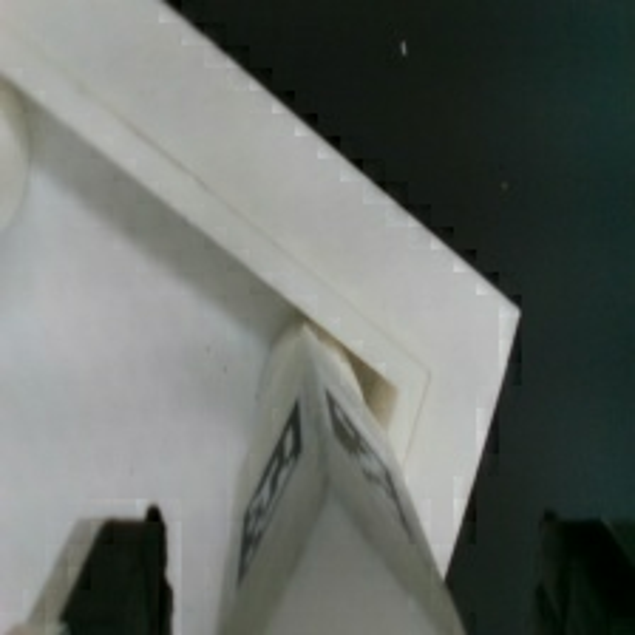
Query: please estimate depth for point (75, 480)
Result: Roughly 6.1 in.
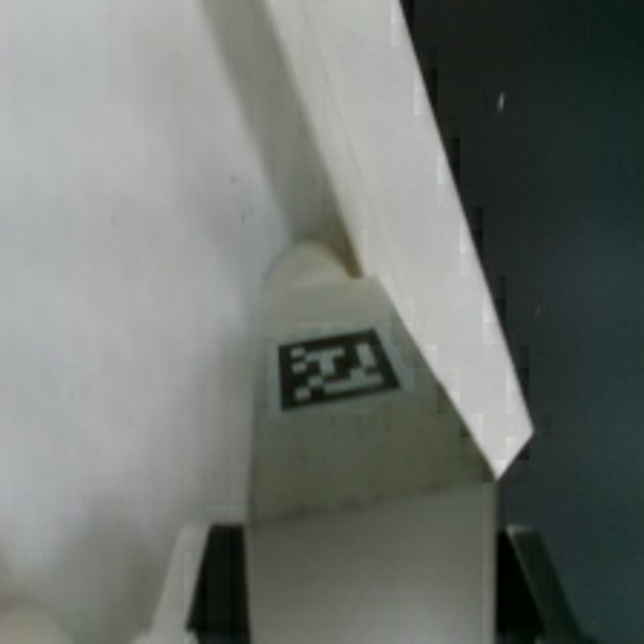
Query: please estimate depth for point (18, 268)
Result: Roughly 5.3 in.
